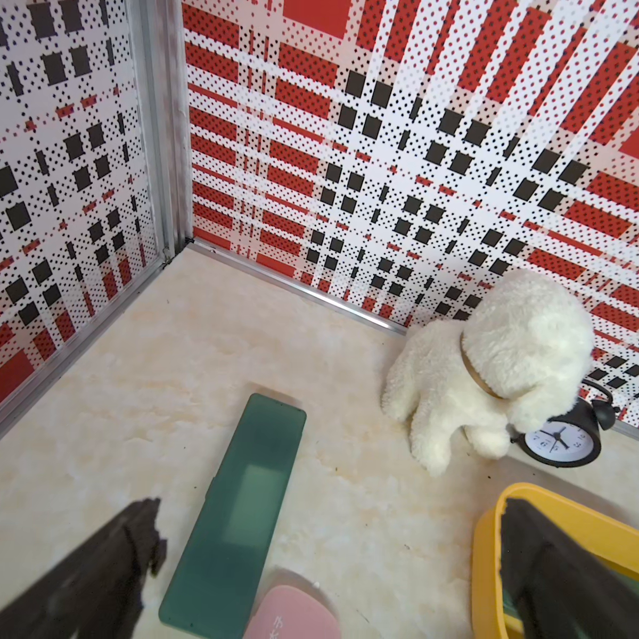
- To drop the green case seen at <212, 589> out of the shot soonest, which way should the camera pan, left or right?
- Right.
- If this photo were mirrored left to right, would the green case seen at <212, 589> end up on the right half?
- Yes.
